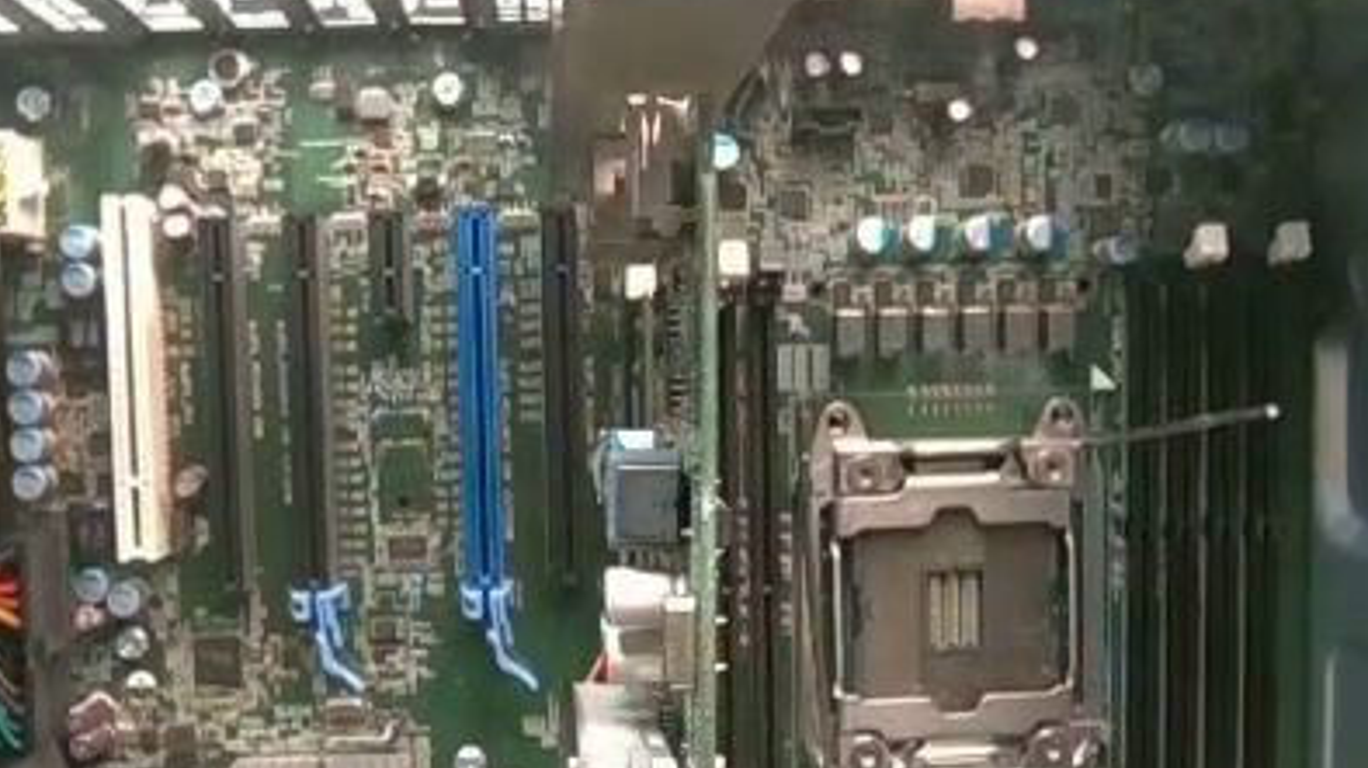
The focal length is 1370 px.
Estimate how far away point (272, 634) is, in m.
0.338
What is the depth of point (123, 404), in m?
0.322
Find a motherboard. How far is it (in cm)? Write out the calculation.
Location: (366, 432)
Edge pixels: (19, 495), (1303, 495)
Size in pixels = 1303 - 19 = 1284 px
Physical size ≈ 31.6 cm
Distance from the camera = focal length · physical size / size in pixels = 1370 · 31.6 / 1284 = 33.7 cm
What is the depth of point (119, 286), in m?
0.320
